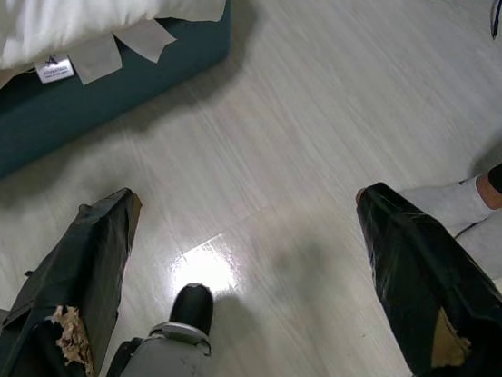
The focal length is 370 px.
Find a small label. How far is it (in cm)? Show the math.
Location: (55, 68)
Endpoints: (37, 73), (70, 63)
Size in pixels = √((70 - 37)² + (73 - 63)²) = 34 px
Real size ≈ 3.9 cm
Distance = focal length · real size / size in pixels = 370 · 3.9 / 34 = 42.4 cm
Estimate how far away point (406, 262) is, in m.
0.078
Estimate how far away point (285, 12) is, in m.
0.808
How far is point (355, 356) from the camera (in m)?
0.603
